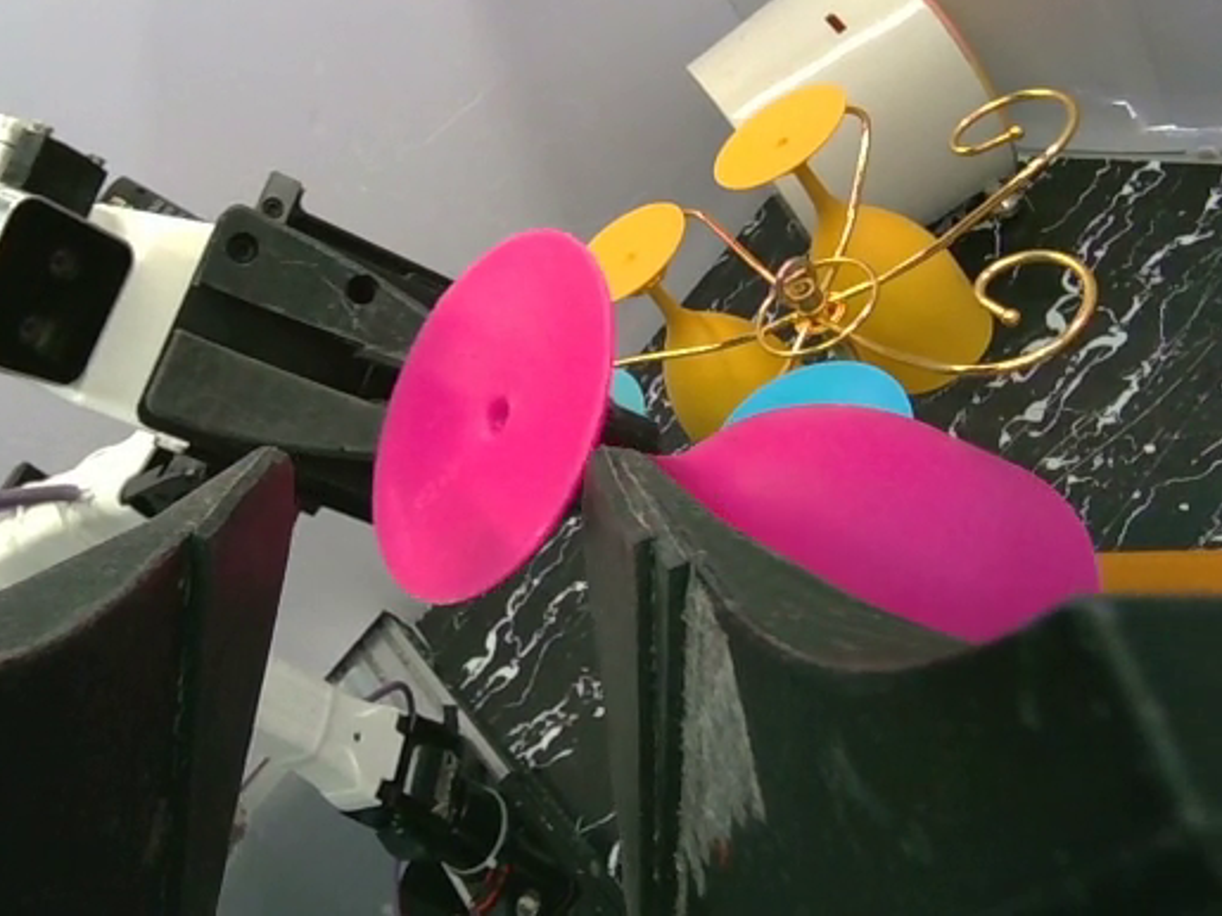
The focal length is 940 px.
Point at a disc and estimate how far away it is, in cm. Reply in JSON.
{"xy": [499, 399], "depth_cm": 18.2}
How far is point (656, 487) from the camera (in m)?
0.118
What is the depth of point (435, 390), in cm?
20.1
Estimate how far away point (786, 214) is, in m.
1.018
